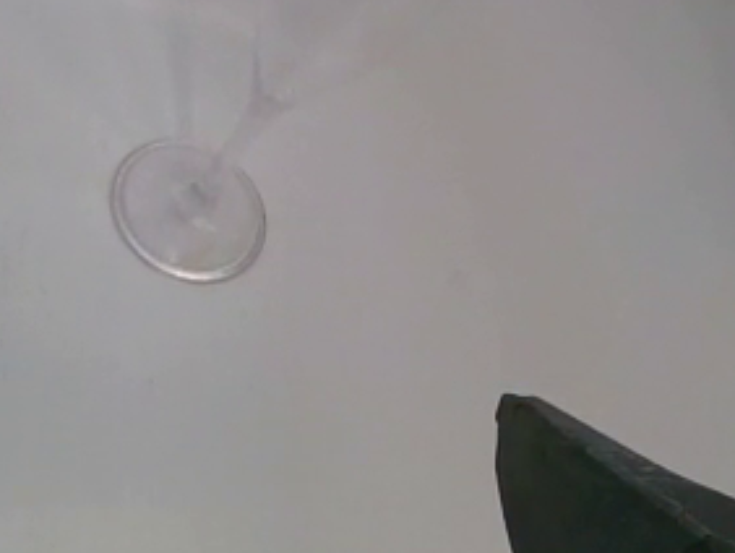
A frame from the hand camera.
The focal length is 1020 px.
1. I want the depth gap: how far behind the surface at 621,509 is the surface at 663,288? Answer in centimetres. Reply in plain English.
The surface at 663,288 is farther by 43.9 cm.
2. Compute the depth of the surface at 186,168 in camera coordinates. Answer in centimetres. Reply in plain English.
Somewhere near 43.8 cm.
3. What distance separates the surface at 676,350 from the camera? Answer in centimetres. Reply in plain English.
Close to 53.3 cm.
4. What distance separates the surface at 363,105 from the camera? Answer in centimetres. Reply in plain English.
Its depth is about 50.6 cm.
